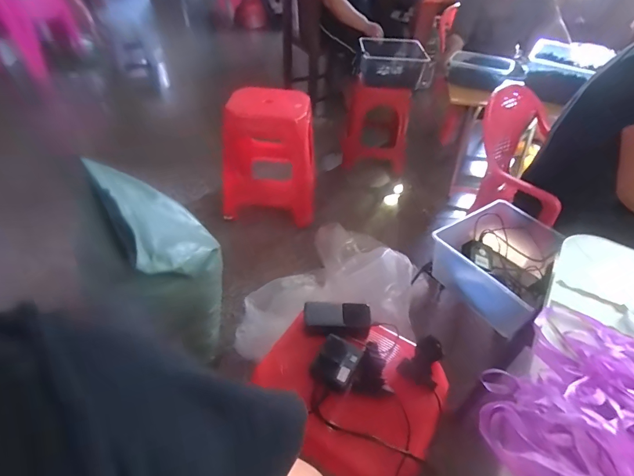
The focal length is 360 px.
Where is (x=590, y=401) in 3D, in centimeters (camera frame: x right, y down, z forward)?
(26.7, 16.0, 35.0)

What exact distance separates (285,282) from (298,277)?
65 mm

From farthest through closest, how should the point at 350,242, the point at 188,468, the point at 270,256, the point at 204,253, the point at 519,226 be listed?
the point at 270,256 > the point at 350,242 > the point at 519,226 > the point at 204,253 > the point at 188,468

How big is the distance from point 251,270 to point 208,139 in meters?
0.644

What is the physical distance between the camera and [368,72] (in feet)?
5.679

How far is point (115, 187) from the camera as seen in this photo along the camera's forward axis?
0.950 metres

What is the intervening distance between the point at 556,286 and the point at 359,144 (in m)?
1.611

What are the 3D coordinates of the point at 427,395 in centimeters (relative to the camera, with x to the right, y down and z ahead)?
(19.0, 27.2, 62.2)

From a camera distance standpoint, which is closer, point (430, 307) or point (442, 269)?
point (442, 269)

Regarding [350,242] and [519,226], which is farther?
[350,242]

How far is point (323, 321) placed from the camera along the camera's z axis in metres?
0.674

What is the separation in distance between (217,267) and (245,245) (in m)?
0.547

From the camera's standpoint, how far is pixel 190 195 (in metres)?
1.694

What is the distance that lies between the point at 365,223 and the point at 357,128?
607 mm

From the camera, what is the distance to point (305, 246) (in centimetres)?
152.4

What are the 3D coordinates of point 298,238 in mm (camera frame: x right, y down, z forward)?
(-80, 1, 1581)

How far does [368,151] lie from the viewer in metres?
1.977

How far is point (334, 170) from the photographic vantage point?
2038 millimetres

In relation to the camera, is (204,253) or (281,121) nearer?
(204,253)

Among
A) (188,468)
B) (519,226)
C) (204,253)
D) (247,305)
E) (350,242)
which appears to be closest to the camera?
(188,468)

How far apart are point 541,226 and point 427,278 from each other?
445 mm

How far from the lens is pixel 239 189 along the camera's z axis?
1.531 m

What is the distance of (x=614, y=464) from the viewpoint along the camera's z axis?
299 millimetres
